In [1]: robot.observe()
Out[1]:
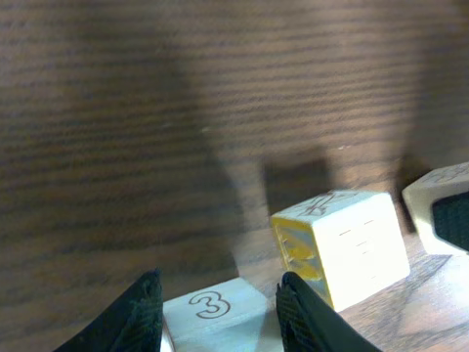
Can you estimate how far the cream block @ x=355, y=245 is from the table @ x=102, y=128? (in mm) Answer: 90
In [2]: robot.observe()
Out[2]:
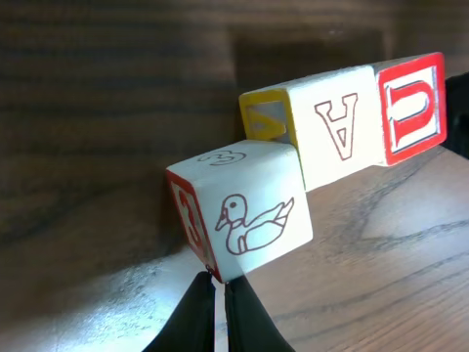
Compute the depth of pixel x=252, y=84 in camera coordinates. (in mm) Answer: 110
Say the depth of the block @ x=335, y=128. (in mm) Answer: 89
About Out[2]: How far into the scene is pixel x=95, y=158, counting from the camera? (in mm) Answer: 91
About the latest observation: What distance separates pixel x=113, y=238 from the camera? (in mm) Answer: 97
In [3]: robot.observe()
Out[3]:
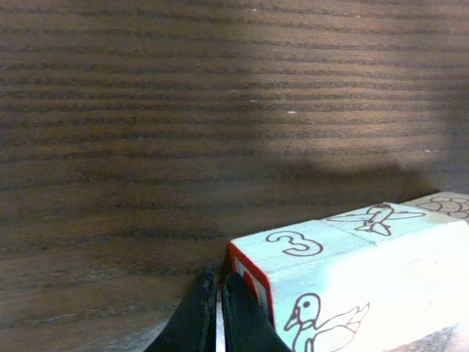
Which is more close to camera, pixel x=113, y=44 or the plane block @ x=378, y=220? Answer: pixel x=113, y=44
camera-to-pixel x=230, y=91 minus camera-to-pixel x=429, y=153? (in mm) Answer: -30
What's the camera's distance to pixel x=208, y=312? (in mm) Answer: 74
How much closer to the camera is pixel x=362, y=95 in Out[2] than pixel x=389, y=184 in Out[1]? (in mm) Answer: 55
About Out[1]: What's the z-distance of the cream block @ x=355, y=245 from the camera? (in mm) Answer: 100
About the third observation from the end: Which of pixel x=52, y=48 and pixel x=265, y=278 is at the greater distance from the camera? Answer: pixel x=265, y=278
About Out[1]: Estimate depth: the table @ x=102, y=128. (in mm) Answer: 103
